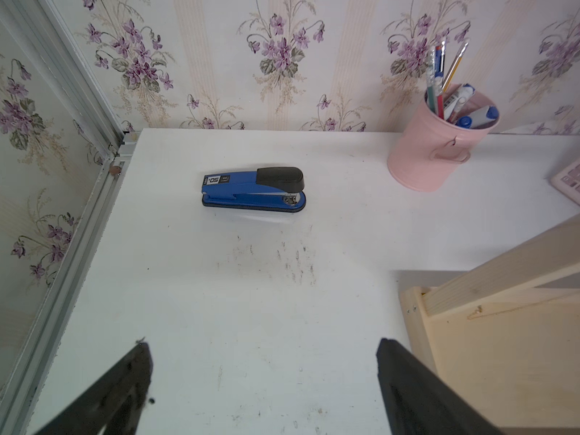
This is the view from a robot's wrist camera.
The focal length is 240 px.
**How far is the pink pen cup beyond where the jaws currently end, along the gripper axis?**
Around 0.260 m.

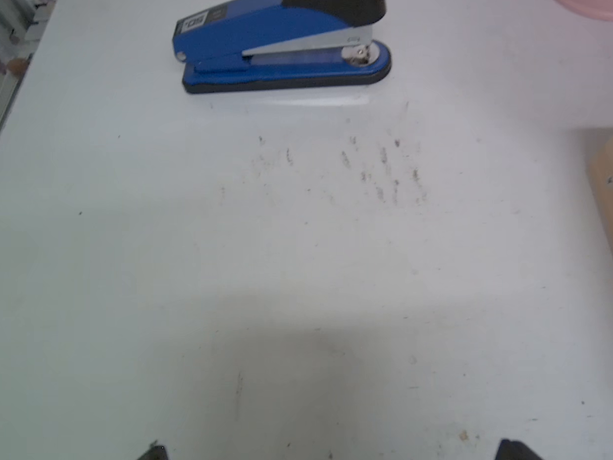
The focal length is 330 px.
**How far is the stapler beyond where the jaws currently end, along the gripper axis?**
Around 0.198 m.

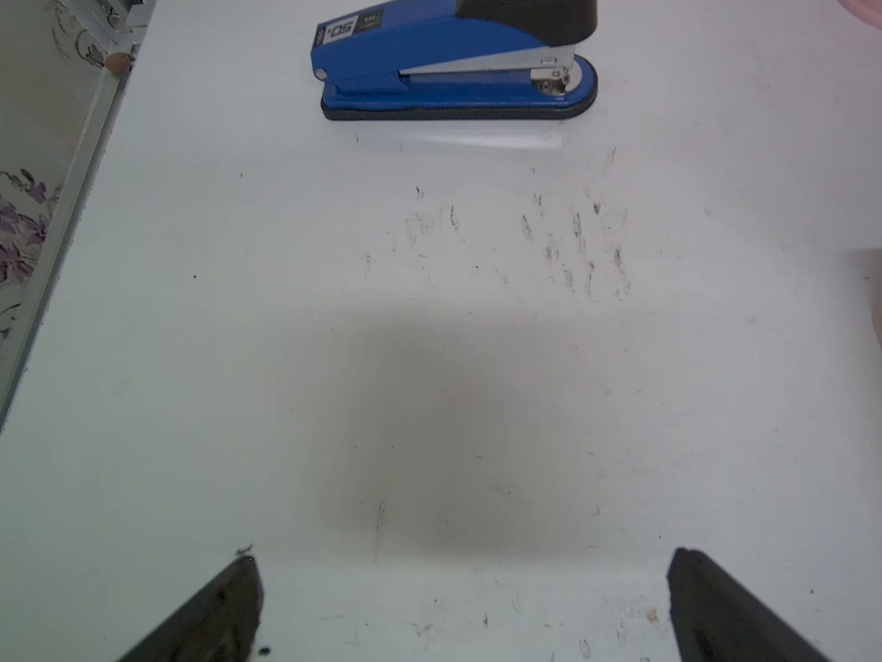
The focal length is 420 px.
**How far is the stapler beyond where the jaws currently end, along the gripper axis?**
Around 0.180 m.

